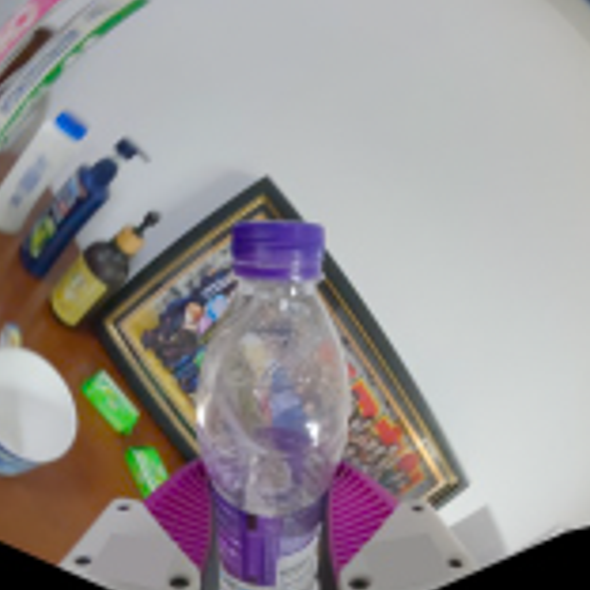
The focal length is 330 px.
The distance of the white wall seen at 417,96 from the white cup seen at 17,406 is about six hundred ninety-six millimetres.
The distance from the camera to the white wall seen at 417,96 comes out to four hundred eighty-two millimetres.
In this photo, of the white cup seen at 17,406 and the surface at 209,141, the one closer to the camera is the white cup seen at 17,406.
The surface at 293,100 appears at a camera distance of four hundred ninety-five millimetres.
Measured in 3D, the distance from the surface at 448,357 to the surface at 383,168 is three hundred twenty-seven millimetres.
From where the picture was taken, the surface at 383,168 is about four hundred ninety-six millimetres away.
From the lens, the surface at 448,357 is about five hundred six millimetres away.
